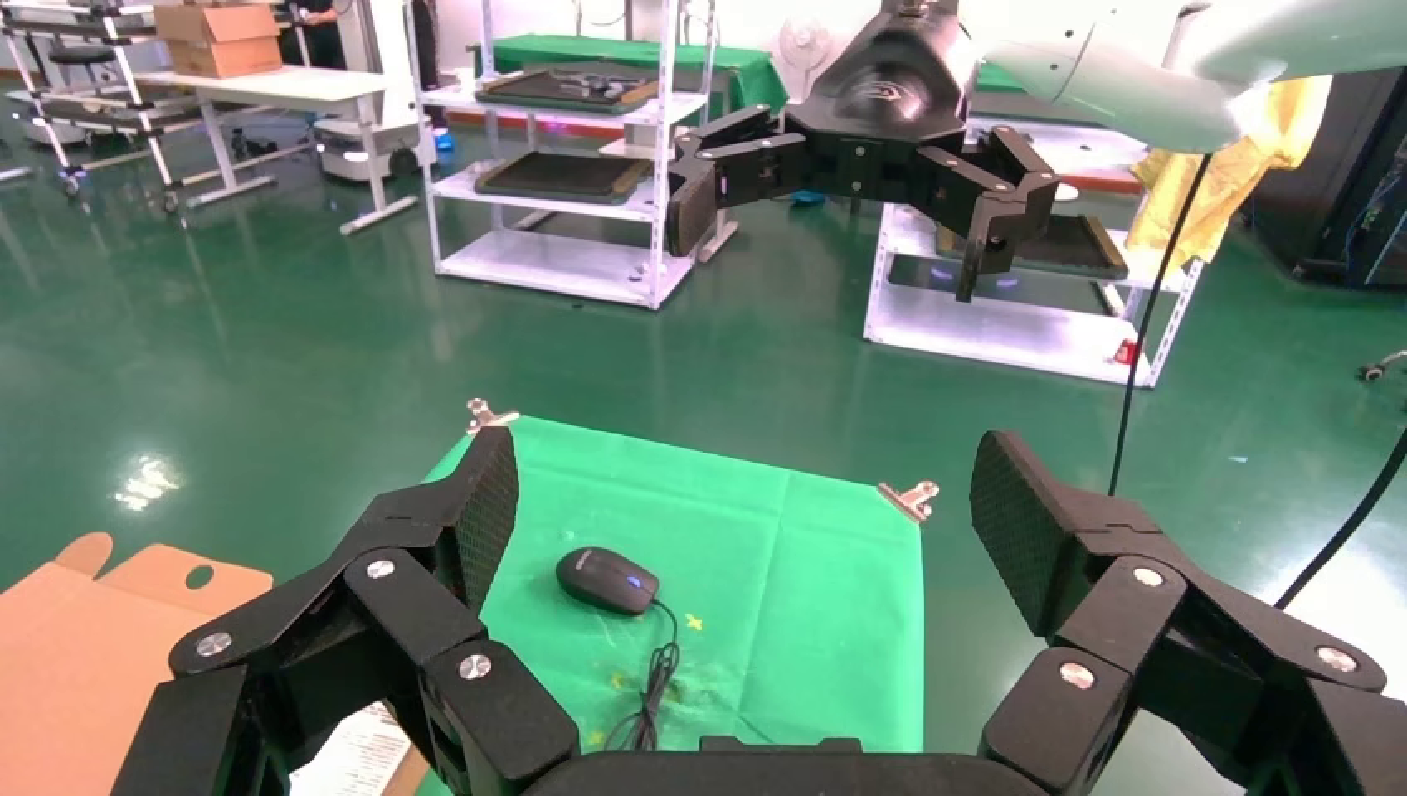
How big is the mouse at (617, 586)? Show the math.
Actual span ~ 10.2 cm
Edge pixels: (562, 559), (651, 603)
Apparent span = sqrt((651 - 562)**2 + (603 - 559)**2) = 99 px
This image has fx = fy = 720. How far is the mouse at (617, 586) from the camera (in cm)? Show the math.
Depth = focal length * actual span / apparent span = 720 * 10.2 / 99 = 74.2 cm
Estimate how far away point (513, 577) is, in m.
0.752
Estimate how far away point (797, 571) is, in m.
0.789
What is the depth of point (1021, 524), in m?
0.136
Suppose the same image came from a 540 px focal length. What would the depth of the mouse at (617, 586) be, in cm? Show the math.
Depth = focal length * actual span / apparent span = 540 * 10.2 / 99 = 55.6 cm
